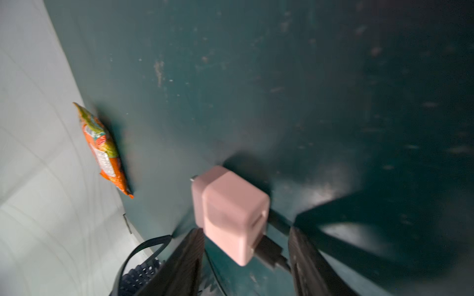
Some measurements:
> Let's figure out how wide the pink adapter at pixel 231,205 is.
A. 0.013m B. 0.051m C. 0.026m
B
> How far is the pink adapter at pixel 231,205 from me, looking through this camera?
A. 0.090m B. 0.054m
A
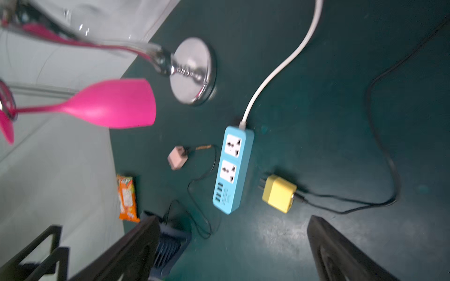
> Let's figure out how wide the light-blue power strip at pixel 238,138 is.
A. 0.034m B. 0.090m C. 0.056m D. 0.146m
C
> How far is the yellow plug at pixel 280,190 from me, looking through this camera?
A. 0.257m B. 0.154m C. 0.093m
A
